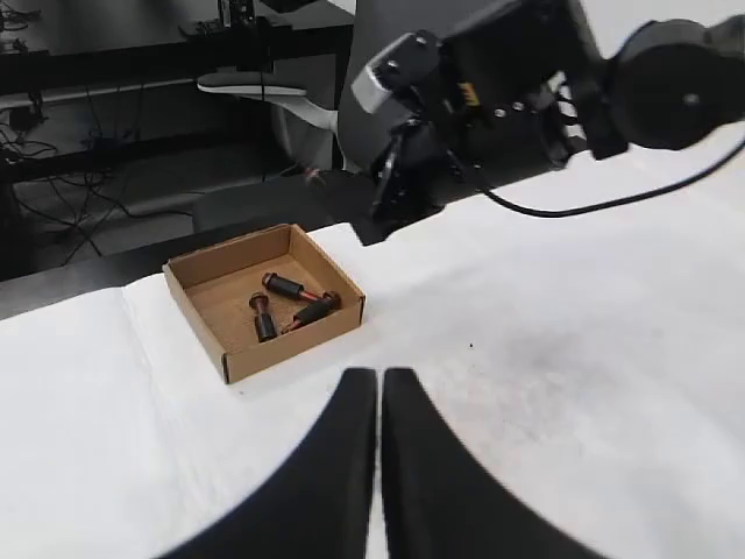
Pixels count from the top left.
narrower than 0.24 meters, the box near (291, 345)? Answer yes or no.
yes
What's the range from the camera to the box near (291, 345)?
0.547 meters
